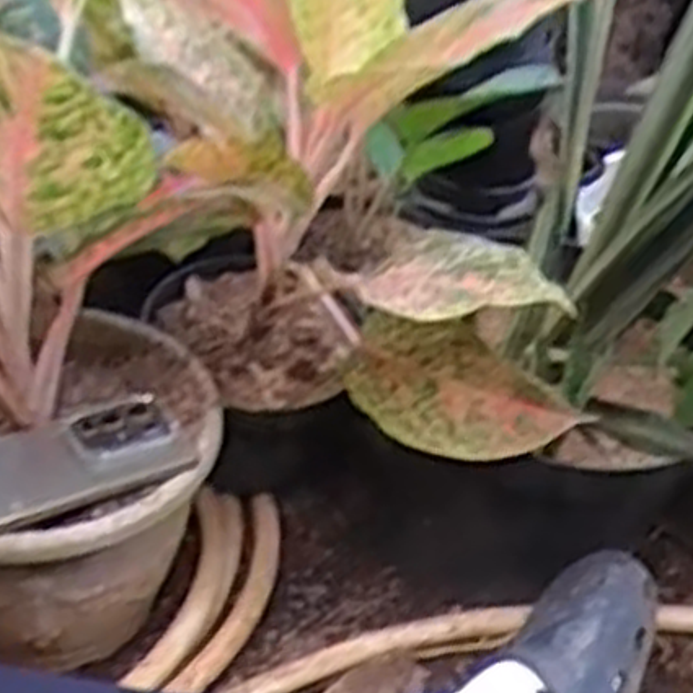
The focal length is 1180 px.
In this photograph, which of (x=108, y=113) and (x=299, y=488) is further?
(x=299, y=488)

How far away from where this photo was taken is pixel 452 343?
0.772 meters

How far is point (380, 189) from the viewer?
3.314 ft

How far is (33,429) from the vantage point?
2.512 ft

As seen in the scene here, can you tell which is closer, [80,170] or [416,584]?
[80,170]

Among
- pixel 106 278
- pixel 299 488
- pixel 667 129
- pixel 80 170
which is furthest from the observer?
pixel 299 488

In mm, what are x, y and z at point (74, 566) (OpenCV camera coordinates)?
(-167, 135, 734)

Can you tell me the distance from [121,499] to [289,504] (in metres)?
0.260

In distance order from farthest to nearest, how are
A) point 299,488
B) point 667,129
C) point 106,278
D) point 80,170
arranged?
1. point 299,488
2. point 106,278
3. point 667,129
4. point 80,170

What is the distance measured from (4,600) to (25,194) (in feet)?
0.884

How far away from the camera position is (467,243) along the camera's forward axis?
0.770 meters

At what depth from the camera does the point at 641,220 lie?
75.8 cm

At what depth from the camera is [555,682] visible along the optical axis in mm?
721

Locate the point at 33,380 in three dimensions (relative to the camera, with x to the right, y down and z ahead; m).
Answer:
(-0.201, 0.022, 0.767)

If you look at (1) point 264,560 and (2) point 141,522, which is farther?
(1) point 264,560

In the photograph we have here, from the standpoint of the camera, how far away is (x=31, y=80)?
1.678ft

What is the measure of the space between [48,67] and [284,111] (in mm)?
360

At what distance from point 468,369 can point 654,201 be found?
0.529ft

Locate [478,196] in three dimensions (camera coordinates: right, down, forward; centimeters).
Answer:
(12.5, -14.2, 110.8)

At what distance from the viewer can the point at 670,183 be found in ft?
2.406

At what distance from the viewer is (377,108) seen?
2.546ft

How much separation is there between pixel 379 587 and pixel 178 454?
23.8 centimetres

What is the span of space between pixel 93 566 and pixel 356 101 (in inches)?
13.37
